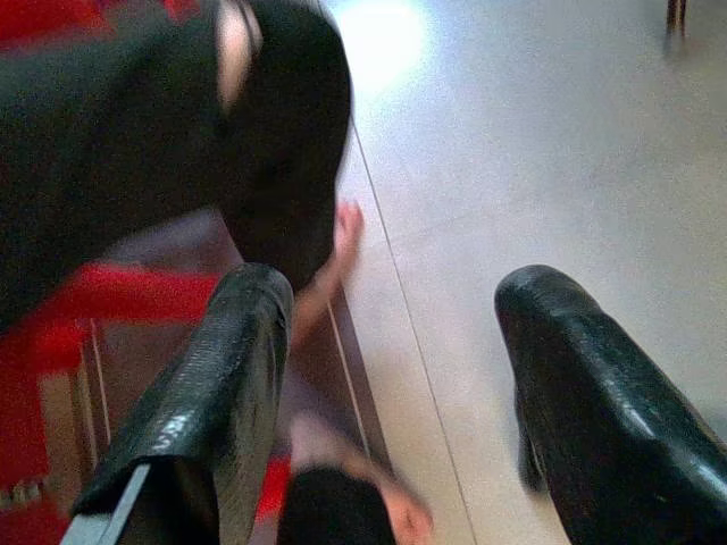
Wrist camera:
From where this photo was taken, how far away is the spot at pixel 617,278? Reply in plain English. -> I'd say 63.1 centimeters.
From where this photo was taken, how far away is the spot at pixel 542,407? Reply in plain English. -> I'd say 8.3 centimeters.
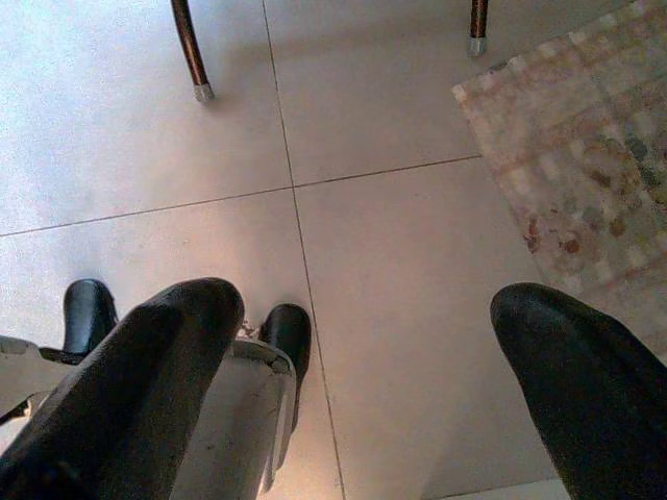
From where this photo was taken, how far away is the spot at pixel 261,191? Reply in plain English. -> I'd say 62.3 centimeters.
From where this photo was taken, how far away is the spot at pixel 15,96? Reply in plain English. -> I'd say 62.5 centimeters.
